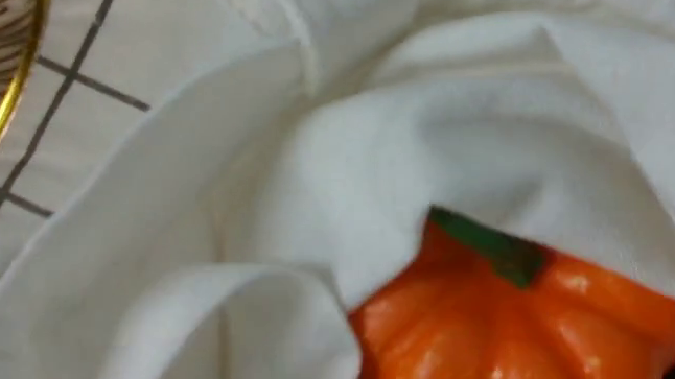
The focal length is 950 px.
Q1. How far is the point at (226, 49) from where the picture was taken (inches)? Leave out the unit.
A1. 10.9

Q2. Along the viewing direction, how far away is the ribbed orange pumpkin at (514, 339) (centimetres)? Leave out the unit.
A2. 19.5

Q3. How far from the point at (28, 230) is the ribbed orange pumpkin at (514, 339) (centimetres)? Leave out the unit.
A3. 14.6

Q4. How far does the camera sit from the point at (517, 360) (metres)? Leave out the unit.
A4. 0.193

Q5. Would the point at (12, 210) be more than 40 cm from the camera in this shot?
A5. No.

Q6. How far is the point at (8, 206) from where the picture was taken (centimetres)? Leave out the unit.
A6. 27.5

